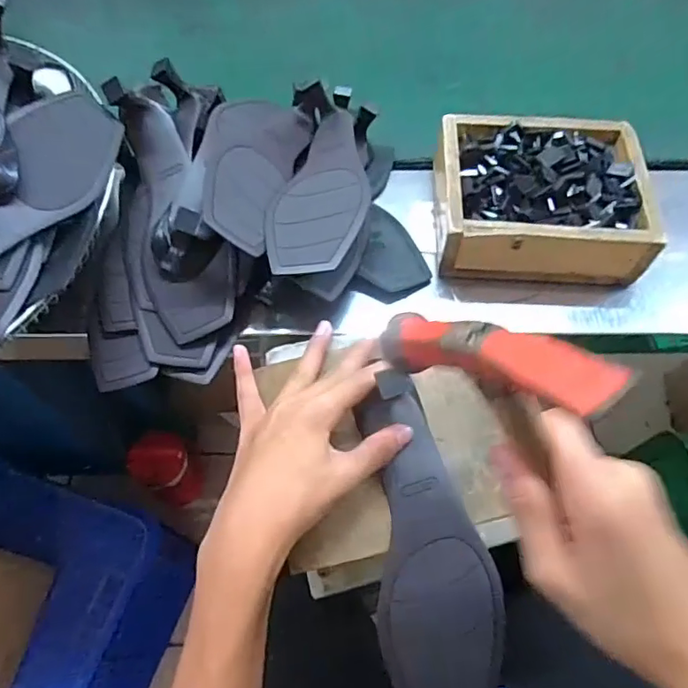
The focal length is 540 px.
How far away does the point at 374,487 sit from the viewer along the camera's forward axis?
0.375m

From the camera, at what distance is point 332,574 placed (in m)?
0.490

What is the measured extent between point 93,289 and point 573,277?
42.6 cm

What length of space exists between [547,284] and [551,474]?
27.4 cm

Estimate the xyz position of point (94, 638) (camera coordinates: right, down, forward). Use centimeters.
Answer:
(-36.8, 43.4, 79.9)

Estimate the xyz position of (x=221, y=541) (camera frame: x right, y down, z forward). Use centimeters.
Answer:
(-7.0, 11.4, 31.2)

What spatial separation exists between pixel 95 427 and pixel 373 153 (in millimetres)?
689

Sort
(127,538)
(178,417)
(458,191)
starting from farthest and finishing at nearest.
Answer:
(178,417)
(127,538)
(458,191)

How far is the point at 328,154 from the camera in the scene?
50.0cm

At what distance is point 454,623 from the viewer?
0.355 meters

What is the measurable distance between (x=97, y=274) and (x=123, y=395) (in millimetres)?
539

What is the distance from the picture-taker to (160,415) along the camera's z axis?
1005mm

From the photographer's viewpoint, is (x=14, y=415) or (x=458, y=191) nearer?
(x=458, y=191)

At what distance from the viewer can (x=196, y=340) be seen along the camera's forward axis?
1.494 feet

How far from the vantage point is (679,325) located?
0.646 m

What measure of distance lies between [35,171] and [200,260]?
14.1 cm

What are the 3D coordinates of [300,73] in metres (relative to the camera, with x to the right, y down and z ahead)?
(-0.076, -0.467, 0.937)

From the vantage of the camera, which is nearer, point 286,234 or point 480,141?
point 286,234

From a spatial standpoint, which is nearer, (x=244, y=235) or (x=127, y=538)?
(x=244, y=235)

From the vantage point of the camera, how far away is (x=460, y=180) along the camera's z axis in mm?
480

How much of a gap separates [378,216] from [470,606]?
345mm

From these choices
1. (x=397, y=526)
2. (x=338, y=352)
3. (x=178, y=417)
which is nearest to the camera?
(x=397, y=526)

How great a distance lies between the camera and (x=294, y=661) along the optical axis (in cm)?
47.5
